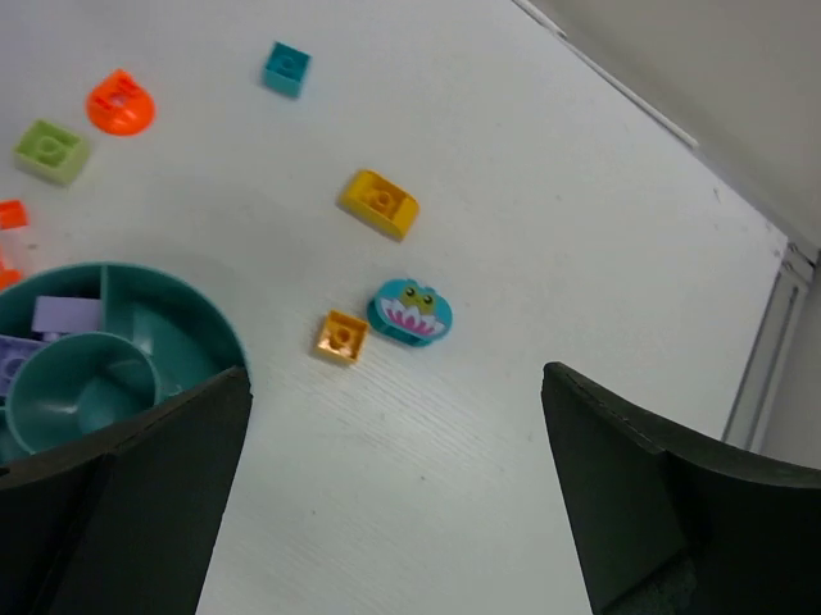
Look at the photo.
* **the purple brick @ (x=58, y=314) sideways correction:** left 184 millimetres
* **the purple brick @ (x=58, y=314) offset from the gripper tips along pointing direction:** 91 millimetres
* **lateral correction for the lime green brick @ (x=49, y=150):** left
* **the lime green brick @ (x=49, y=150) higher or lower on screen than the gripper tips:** higher
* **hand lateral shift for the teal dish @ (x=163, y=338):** left 159 millimetres
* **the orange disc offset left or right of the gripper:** left 214 millimetres
